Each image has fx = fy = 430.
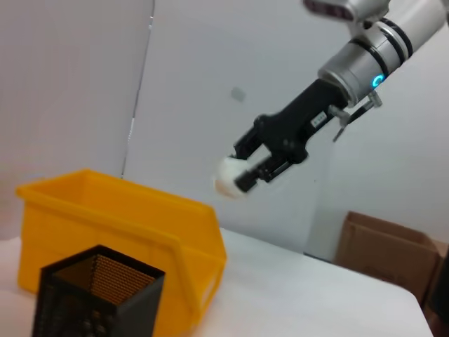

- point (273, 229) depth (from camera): 2.8 feet.
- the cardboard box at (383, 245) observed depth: 8.0 feet.
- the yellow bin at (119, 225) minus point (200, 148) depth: -1.5 feet.
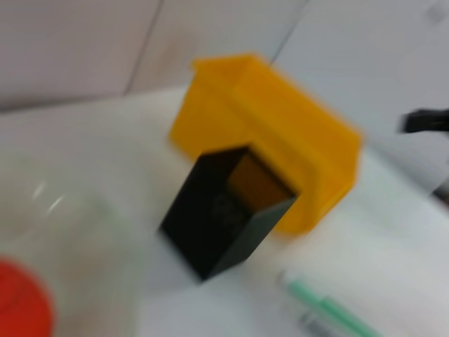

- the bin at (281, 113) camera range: 1.9 feet.
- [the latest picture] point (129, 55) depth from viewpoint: 1.8 feet.
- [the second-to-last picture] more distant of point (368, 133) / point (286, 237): Point (368, 133).
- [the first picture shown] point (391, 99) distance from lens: 8.5 feet.
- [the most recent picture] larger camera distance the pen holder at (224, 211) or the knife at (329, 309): The knife.
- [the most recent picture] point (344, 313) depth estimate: 1.4 feet.
